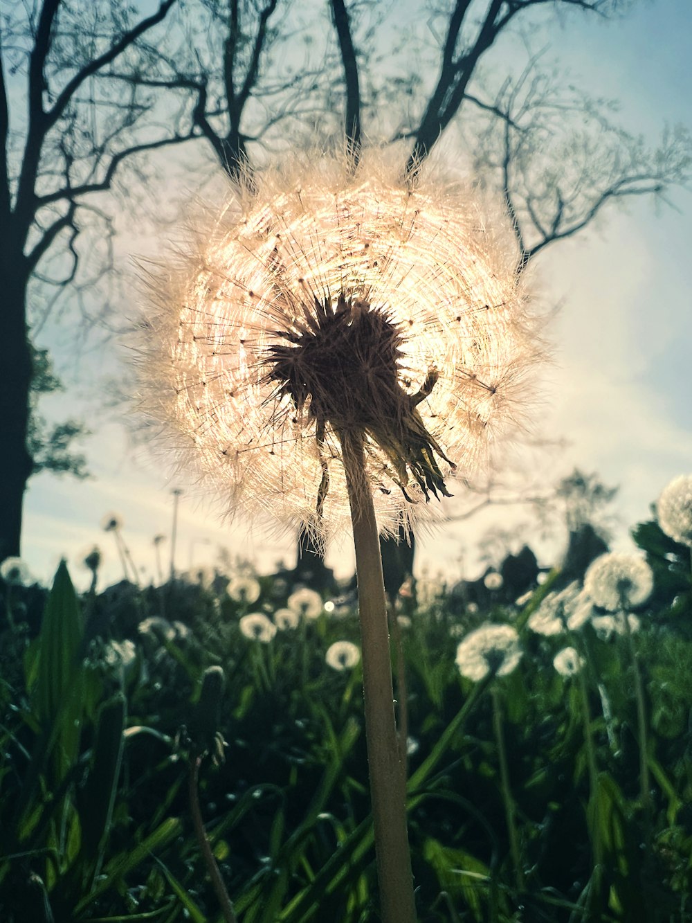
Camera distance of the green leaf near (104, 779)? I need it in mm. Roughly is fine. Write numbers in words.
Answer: four hundred forty-one millimetres
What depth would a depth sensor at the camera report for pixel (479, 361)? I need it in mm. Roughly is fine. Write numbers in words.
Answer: four hundred twenty-five millimetres
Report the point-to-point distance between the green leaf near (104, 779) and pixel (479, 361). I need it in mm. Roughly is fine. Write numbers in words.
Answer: two hundred eleven millimetres
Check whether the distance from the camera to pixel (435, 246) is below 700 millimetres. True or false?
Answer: true
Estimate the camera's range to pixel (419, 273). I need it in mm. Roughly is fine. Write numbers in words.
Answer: four hundred eleven millimetres
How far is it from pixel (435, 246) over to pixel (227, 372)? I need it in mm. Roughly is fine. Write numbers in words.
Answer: eighty-seven millimetres
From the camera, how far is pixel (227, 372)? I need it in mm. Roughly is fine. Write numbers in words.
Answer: four hundred twenty-two millimetres
